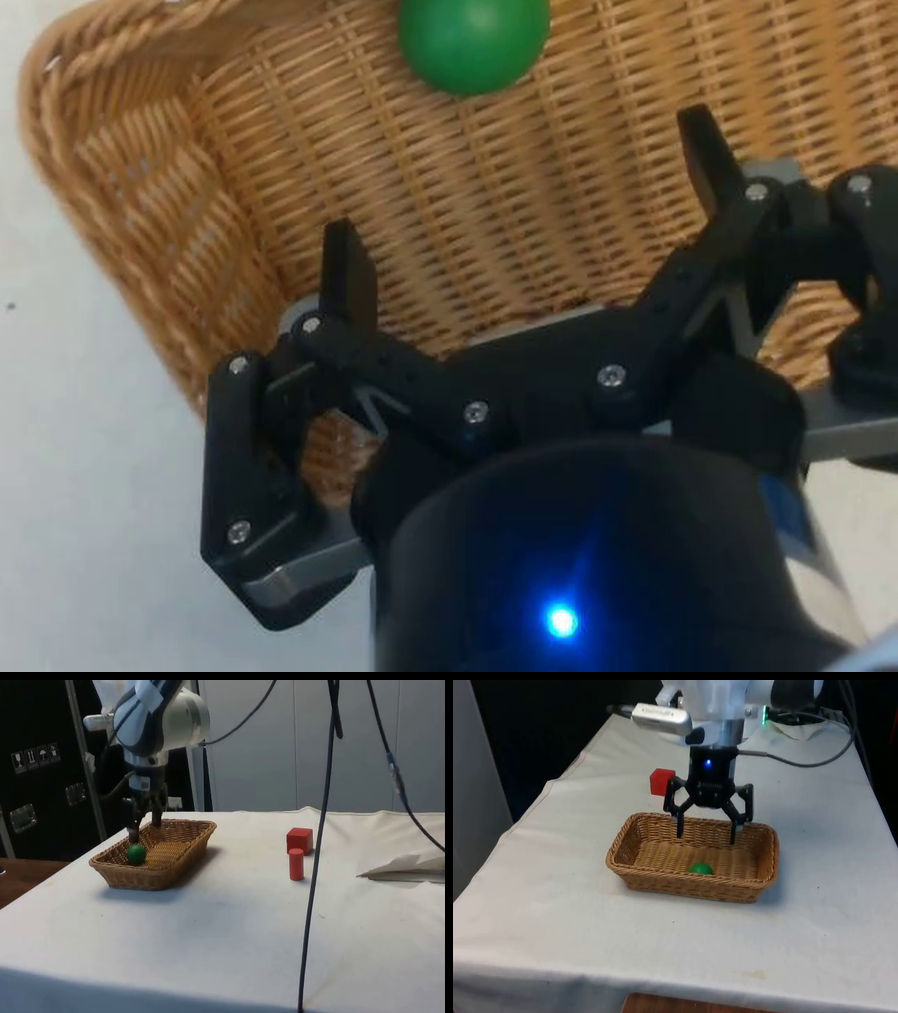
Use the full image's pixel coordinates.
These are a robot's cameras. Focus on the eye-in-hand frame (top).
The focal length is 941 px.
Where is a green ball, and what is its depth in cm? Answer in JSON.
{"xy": [475, 15], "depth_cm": 26.6}
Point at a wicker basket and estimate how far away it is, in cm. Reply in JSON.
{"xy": [123, 175], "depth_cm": 28.6}
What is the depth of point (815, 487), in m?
0.401
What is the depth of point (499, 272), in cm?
34.1
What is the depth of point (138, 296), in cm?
29.0
